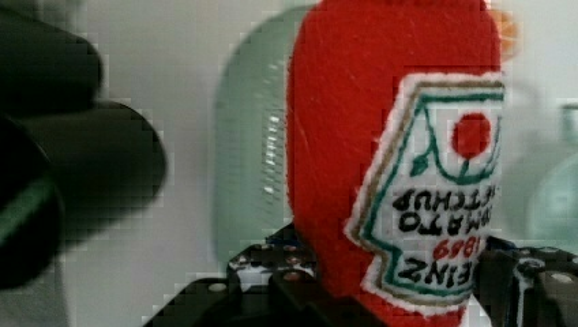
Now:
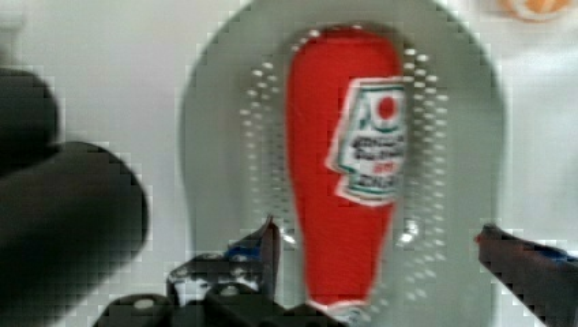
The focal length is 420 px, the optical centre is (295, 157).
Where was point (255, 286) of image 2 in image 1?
on the gripper
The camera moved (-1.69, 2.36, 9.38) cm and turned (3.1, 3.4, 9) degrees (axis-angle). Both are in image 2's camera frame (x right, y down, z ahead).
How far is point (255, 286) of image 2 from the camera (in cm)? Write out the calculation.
Match in image 1: it moves with the camera, so can't triangulate
Depth by eye ~ 10.9 cm
